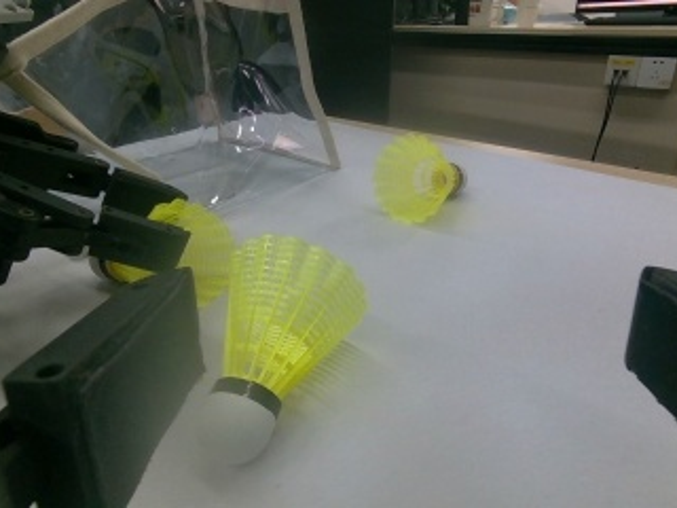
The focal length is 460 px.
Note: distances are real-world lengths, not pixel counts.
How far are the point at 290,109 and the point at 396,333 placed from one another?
0.275m

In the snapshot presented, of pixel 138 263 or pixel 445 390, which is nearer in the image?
pixel 445 390

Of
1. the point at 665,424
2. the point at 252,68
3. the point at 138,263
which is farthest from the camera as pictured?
the point at 252,68

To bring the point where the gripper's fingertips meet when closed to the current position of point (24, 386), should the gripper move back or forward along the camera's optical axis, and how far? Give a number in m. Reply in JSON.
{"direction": "back", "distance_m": 0.056}

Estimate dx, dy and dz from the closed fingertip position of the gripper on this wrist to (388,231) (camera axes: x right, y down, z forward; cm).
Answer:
(1.9, -2.2, 21.7)

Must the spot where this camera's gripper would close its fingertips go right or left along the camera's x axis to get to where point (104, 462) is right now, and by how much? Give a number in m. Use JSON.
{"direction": "left", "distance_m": 0.046}

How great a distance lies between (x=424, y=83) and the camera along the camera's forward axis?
1.814 m

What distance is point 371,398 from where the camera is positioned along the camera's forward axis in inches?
7.51

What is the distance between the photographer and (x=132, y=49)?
0.395m

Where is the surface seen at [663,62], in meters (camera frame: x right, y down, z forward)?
(0.925, -0.546, 1.235)

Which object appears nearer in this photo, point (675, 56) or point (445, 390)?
point (445, 390)

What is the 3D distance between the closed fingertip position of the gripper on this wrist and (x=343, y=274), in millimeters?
86

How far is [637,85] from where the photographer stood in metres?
1.296

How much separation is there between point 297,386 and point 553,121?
1588 mm

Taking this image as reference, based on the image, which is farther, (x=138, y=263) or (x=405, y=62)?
(x=405, y=62)

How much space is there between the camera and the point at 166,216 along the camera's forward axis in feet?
0.840

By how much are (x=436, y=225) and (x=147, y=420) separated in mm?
284

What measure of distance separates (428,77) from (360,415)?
5.939ft

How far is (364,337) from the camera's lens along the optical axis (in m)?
0.226

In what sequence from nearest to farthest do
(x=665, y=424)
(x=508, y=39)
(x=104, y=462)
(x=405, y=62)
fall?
(x=104, y=462), (x=665, y=424), (x=508, y=39), (x=405, y=62)

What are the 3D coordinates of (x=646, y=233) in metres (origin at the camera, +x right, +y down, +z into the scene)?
(0.212, -0.014, 0.300)

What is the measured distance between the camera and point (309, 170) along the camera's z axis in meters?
0.460

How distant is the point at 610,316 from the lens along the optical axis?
0.738 ft

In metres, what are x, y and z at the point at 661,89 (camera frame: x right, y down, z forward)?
(0.940, -0.478, 1.265)

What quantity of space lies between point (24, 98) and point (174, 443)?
0.639ft

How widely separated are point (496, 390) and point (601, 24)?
1596 mm

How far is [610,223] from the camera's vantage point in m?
0.316
